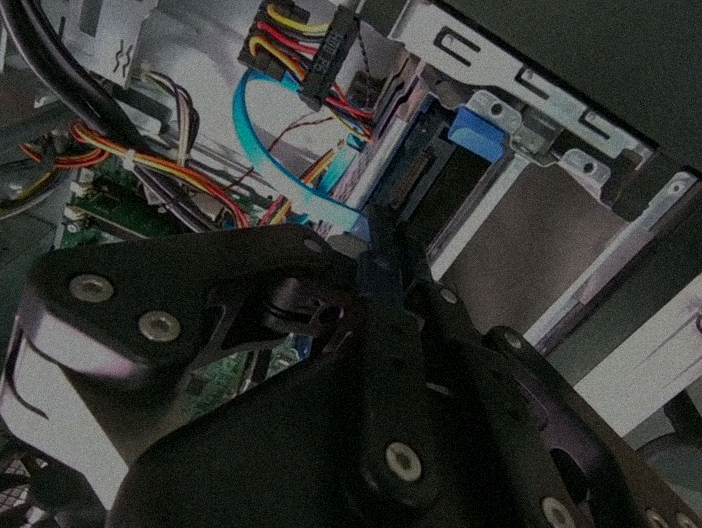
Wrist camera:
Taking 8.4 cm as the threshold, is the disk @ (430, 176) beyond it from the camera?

yes

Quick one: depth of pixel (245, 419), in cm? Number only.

6.9

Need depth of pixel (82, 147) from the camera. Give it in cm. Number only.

27.6

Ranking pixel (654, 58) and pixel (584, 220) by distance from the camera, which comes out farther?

pixel (584, 220)

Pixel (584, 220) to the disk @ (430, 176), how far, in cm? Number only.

8.0

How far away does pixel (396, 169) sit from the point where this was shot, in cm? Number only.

15.7

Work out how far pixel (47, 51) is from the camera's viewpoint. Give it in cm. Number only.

16.6

